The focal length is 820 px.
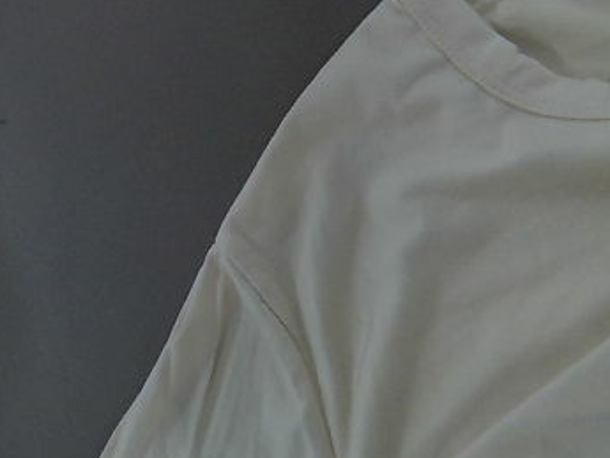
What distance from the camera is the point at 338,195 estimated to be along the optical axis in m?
0.328

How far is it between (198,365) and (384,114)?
0.420 ft

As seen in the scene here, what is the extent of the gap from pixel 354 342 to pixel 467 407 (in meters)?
0.048

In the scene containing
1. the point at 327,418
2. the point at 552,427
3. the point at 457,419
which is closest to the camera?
the point at 552,427

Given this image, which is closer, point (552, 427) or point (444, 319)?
point (552, 427)

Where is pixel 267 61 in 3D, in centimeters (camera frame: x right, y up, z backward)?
(-1.6, 7.1, -34.8)

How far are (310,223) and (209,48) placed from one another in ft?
0.307

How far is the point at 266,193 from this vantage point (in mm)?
339

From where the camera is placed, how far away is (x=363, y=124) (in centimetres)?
32.7

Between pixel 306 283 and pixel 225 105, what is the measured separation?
8.7 centimetres

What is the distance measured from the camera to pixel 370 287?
1.042ft

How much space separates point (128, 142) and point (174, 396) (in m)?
0.118

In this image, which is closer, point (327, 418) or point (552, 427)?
point (552, 427)

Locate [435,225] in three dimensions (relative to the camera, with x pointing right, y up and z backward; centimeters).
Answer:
(4.8, 0.1, -31.1)

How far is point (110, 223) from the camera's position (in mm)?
368

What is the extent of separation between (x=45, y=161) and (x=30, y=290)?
2.48 inches

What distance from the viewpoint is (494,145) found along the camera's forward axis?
1.008 feet

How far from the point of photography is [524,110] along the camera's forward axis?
0.305 meters

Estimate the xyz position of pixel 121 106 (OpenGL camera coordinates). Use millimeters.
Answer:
(-85, 57, -374)

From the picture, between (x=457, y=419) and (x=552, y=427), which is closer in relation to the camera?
(x=552, y=427)

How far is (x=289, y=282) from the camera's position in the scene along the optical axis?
0.331 metres

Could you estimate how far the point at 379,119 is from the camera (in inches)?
12.80

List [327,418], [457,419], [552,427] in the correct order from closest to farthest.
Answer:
[552,427] → [457,419] → [327,418]
